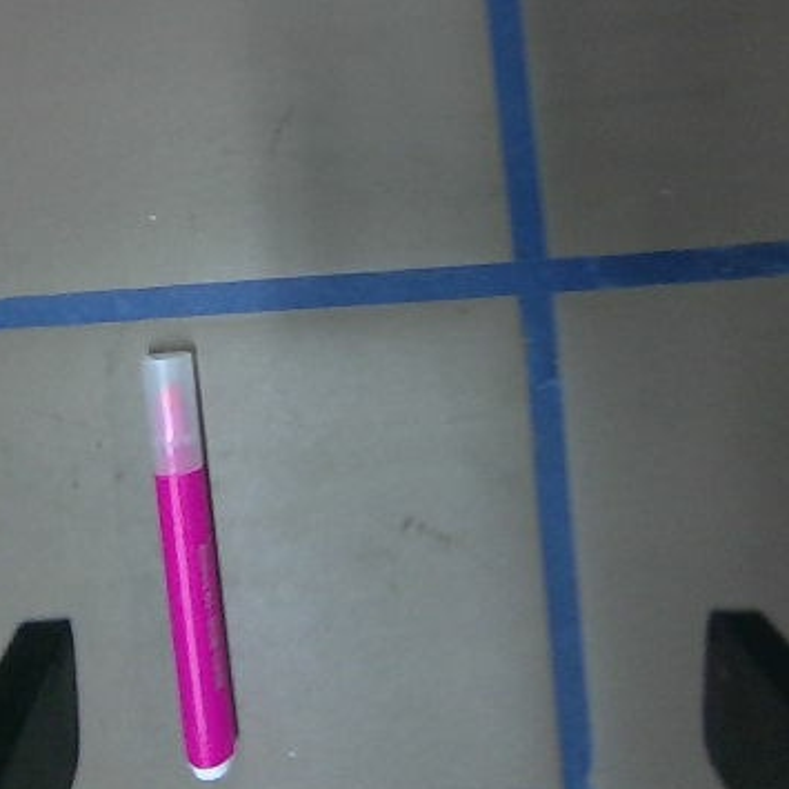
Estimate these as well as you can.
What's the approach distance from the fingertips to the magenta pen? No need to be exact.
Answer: 6 in
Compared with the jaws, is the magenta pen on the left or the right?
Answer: left
